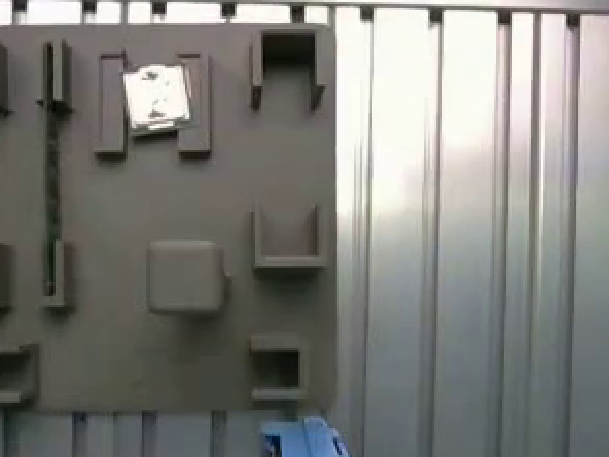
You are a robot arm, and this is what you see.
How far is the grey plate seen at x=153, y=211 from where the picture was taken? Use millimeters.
456 mm
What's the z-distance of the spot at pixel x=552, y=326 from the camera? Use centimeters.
46.9 cm
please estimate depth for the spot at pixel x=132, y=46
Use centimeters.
46.2 cm
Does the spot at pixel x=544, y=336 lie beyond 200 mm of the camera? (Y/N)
Y
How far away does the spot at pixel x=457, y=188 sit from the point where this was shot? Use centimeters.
47.4 cm
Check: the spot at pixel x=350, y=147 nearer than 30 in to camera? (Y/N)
Y
